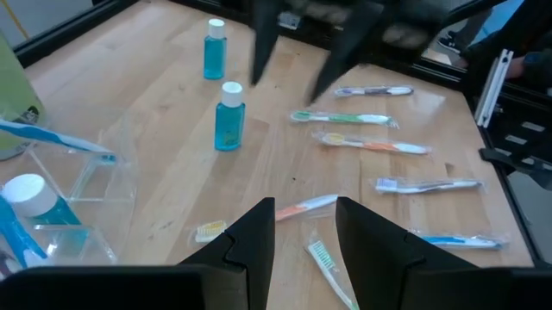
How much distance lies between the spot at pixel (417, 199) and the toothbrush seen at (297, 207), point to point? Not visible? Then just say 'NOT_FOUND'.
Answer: 17.2 cm
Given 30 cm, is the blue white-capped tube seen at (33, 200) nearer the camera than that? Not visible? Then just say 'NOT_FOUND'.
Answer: Yes
